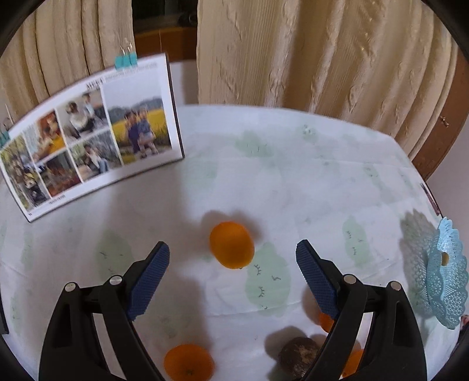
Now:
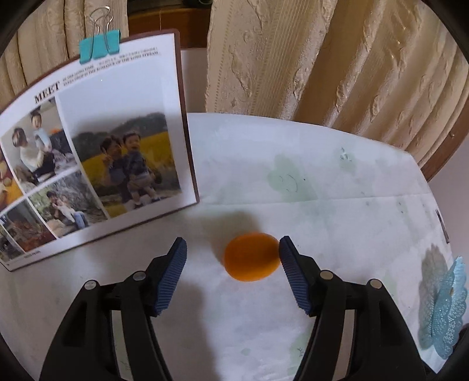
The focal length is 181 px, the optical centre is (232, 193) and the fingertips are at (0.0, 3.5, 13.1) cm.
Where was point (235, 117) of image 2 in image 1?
[214, 108]
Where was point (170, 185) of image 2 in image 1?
[165, 143]
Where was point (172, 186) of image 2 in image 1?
[166, 144]
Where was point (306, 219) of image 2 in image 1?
[262, 168]
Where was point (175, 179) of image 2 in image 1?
[168, 140]
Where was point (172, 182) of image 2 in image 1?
[166, 141]
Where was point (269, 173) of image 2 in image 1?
[237, 141]
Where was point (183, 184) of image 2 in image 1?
[173, 143]
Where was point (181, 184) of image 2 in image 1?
[171, 144]
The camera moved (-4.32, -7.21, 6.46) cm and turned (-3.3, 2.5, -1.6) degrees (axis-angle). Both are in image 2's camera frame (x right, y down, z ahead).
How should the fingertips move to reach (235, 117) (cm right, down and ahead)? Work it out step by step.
Same point in image 1: (214, 108)
Lens distortion: too large to triangulate
Depth ≈ 20.1 cm
Right of the camera ≈ 0.3 cm
Down from the camera ≈ -9.1 cm
Offset = (right, down, depth) − fingertips = (0.3, -9.1, 20.1) − (0.0, 3.5, 13.1) = (0.3, -12.6, 7.0) cm
If I closed now, would that point be between the fingertips? no
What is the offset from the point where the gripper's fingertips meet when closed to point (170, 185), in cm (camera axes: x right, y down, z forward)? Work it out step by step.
Same point in image 1: (165, 143)
Lens distortion: too large to triangulate
Depth ≈ 13.9 cm
Right of the camera ≈ -5.0 cm
Down from the camera ≈ -0.7 cm
Offset = (right, down, depth) − fingertips = (-5.0, -0.7, 13.9) − (0.0, 3.5, 13.1) = (-5.0, -4.2, 0.8) cm
If I closed now, would that point be between the fingertips? no
